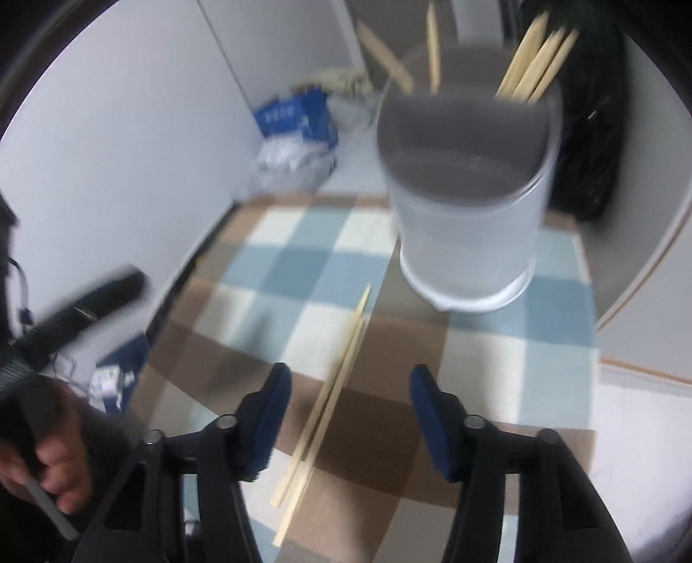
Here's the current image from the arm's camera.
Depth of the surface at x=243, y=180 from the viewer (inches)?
I'd estimate 43.7 in.
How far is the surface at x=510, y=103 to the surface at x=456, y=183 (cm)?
6.5 cm or so.
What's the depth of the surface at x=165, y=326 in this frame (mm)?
It's 272 mm away.
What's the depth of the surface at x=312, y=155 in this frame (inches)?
The depth is 41.2 in.
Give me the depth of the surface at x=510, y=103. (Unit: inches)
Roughly 3.9 in.
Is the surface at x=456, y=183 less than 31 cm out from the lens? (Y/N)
Y.
